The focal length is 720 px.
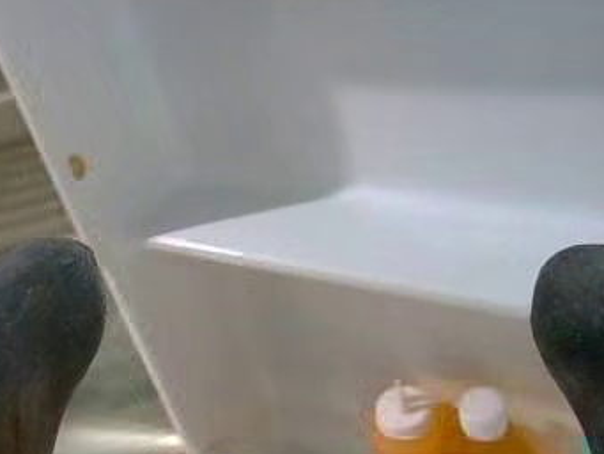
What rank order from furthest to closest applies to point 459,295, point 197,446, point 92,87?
point 197,446, point 92,87, point 459,295

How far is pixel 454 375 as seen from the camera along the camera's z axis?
0.476 m

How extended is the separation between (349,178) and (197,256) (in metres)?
0.103

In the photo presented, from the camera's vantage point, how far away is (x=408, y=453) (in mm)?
502

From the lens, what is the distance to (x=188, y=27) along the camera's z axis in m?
0.401

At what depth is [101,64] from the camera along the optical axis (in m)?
0.403

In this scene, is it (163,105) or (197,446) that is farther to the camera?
(197,446)

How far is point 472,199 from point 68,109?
22.7 cm

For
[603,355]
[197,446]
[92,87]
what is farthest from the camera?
[197,446]

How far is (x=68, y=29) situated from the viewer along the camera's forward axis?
38.0 cm

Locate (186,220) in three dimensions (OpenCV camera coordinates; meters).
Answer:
(-0.072, -0.004, 0.444)

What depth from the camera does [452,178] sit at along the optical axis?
0.389m

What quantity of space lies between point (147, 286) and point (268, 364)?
14.4 cm

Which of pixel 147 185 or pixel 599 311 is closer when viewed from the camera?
pixel 599 311

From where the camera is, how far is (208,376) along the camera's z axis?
52.9cm

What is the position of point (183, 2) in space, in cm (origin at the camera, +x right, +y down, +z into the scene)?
(-6.5, -12.2, 39.1)

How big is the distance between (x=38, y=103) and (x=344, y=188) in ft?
0.584

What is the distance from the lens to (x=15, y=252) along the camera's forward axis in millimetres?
86

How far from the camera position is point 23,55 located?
371mm

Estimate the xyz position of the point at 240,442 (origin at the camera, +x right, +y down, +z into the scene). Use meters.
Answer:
(-0.051, 0.175, 0.581)

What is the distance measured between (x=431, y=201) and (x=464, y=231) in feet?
0.092

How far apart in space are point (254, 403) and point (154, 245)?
7.66 inches
